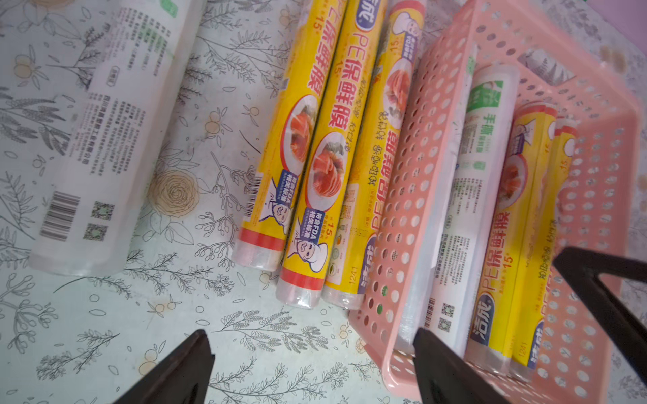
### How far is the pink basket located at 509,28 from where the picture was taken? No need to be exact.
22 cm, roughly.

### How far is the white plastic wrap roll located at 102,178 from where the picture was taken? No need to be exact.
14 cm, roughly.

### How far is the white plastic wrap roll located at 102,178 displaced sideways from the gripper fingers? No need to be exact.
14 cm to the left, more or less.

### How far do you have to raise or lower the gripper, in its own frame, to point straight at the white plastic wrap roll located at 102,178? No need to be exact.
4 cm up.

